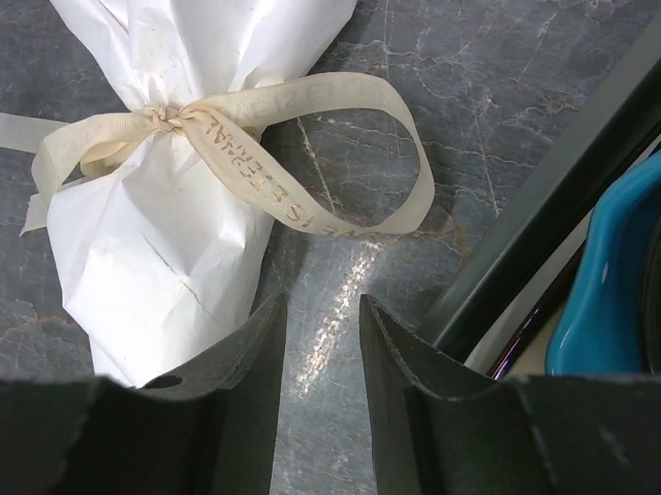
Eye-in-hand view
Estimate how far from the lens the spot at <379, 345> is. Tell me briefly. The spot at <379, 345> sits about 9.8cm away.
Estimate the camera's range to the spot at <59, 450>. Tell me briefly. Around 3.0cm.
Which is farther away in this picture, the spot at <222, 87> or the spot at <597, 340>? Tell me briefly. The spot at <222, 87> is the farther one.
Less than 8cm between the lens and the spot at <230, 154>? no
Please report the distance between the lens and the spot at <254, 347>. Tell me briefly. It's about 9.4cm away.
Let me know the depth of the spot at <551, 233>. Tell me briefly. 13.0cm from the camera.
